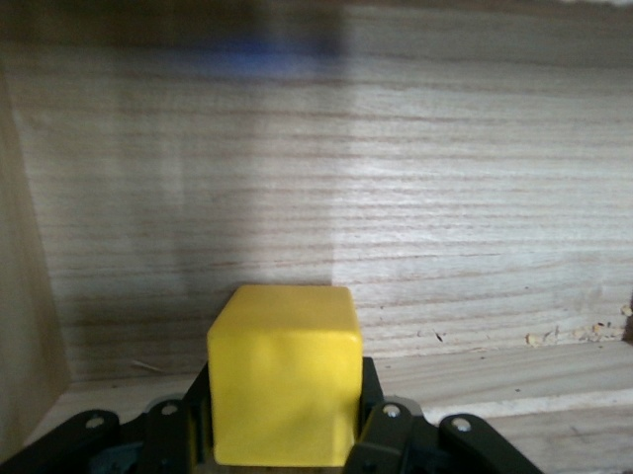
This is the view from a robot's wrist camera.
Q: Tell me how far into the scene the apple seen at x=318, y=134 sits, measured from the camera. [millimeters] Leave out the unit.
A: not found
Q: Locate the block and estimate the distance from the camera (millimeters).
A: x=285, y=370, 126 mm
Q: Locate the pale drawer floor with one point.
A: x=445, y=248
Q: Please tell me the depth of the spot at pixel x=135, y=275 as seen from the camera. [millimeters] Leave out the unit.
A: 168
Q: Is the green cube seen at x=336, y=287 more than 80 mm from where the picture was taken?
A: not visible
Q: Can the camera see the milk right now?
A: no
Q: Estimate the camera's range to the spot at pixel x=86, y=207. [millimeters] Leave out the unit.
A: 159
